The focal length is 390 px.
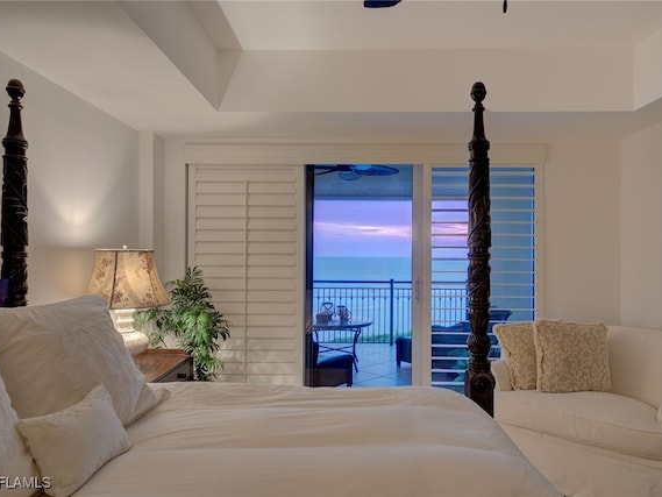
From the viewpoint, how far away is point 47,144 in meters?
2.07

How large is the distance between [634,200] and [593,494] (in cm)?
210

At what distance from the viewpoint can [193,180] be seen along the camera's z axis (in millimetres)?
3265

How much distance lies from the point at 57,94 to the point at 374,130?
1953mm

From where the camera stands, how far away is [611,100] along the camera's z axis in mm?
2412

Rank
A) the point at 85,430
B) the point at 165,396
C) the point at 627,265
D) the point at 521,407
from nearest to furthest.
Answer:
the point at 85,430 < the point at 165,396 < the point at 521,407 < the point at 627,265

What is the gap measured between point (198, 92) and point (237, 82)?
354 millimetres

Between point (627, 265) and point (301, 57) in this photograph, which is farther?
point (627, 265)

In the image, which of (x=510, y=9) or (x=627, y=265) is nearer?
(x=510, y=9)

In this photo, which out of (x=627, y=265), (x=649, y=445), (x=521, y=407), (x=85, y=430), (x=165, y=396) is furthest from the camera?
(x=627, y=265)

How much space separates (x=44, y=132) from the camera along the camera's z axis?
2.06 meters

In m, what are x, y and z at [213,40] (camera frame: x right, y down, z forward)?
(-0.72, -1.28, 2.41)

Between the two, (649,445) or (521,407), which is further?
(521,407)

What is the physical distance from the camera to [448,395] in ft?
5.15

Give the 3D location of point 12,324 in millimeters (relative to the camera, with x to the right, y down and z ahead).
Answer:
(-889, 211, 1108)

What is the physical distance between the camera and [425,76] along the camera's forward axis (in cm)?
249

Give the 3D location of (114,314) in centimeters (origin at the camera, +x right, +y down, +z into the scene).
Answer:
(-127, 39, 231)

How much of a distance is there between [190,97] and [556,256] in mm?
2950

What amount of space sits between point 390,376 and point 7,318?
2786 mm

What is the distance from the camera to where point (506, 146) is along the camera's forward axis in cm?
310

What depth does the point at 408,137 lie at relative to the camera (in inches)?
119

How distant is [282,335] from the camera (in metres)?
3.21

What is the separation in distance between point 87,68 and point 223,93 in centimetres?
78
